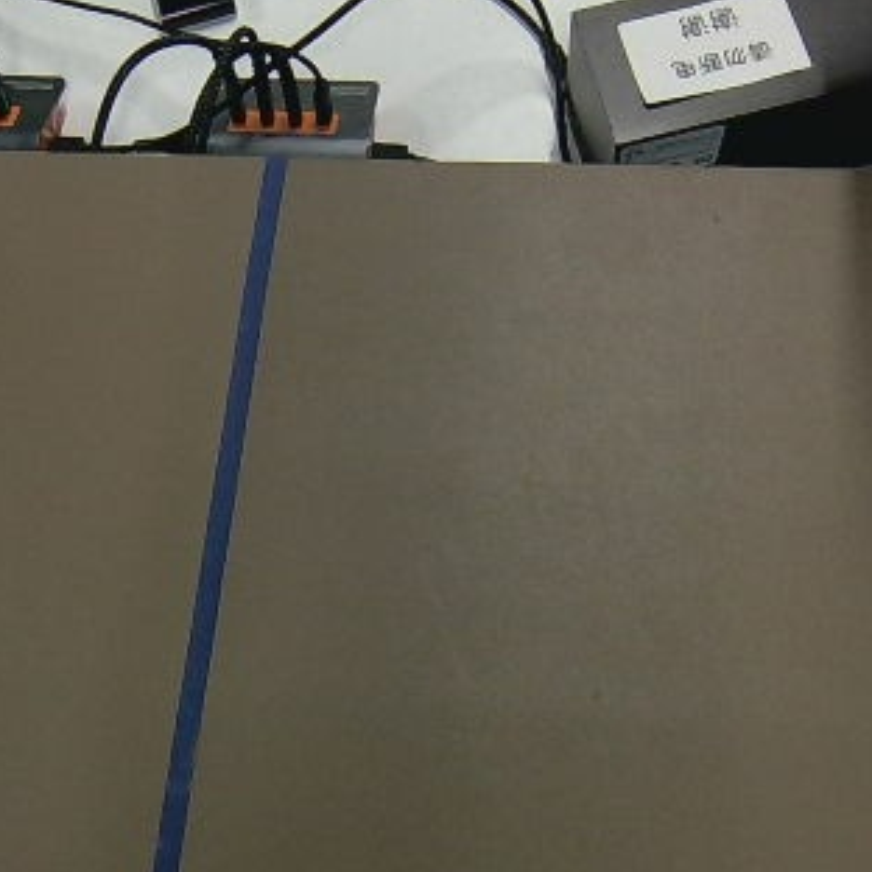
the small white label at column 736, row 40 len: 8 cm
